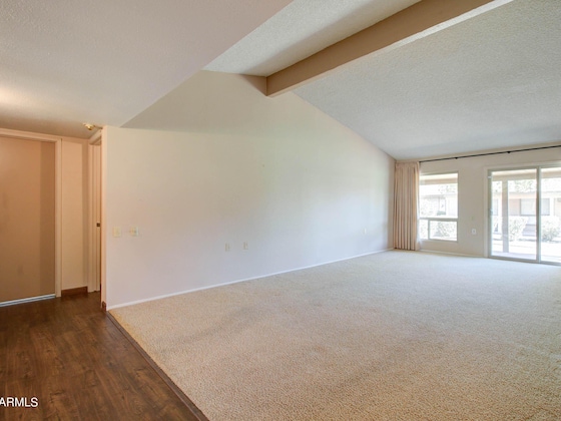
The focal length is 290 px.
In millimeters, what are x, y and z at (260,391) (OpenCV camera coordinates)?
(-132, 1240, 2010)

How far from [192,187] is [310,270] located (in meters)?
2.68

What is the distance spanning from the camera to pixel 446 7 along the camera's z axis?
2826mm

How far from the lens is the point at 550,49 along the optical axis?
337cm

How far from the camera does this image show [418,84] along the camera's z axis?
179 inches

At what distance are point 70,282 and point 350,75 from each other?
5.16 meters

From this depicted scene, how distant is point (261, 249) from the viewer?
509 centimetres

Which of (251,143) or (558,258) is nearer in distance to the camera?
(251,143)

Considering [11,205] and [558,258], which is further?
[558,258]

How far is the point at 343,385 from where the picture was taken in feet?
6.76

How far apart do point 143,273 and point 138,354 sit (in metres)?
1.47

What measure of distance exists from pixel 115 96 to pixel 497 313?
180 inches

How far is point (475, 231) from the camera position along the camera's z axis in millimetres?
6835

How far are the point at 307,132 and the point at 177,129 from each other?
2.57m

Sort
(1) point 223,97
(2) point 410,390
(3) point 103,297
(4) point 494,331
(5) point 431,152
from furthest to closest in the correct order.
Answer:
(5) point 431,152
(1) point 223,97
(3) point 103,297
(4) point 494,331
(2) point 410,390

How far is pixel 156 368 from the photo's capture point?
7.60ft

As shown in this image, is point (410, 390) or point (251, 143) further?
point (251, 143)

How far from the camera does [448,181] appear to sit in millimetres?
7415

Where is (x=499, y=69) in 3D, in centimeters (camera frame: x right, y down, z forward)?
(296, -190, 386)

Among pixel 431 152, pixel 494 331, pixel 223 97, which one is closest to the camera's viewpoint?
pixel 494 331

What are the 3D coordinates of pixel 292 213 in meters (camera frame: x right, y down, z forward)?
(0.22, 0.05, 5.48)

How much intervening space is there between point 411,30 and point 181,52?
8.46 feet

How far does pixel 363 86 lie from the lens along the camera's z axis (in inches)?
191
